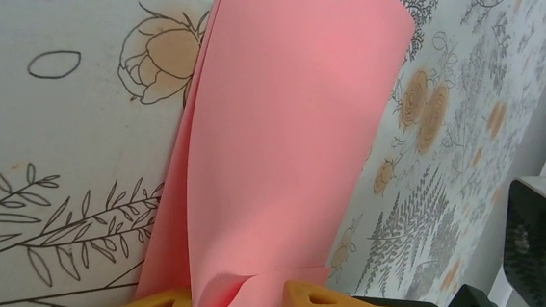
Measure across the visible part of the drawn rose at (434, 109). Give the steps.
Actual size: about 4.0 cm
Edges: (422, 153), (442, 83)
Size in pixels = sqrt((442 - 422)^2 + (153 - 83)^2) = 73 px
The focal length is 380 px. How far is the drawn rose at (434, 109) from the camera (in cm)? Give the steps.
Distance = focal length * actual size / size in pixels = 380 * 4.0 / 73 = 20.8 cm
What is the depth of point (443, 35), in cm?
18.1
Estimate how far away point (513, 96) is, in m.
0.388
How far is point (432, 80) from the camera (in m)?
0.190
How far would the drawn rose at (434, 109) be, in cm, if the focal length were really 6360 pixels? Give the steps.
Distance = focal length * actual size / size in pixels = 6360 * 4.0 / 73 = 348.5 cm
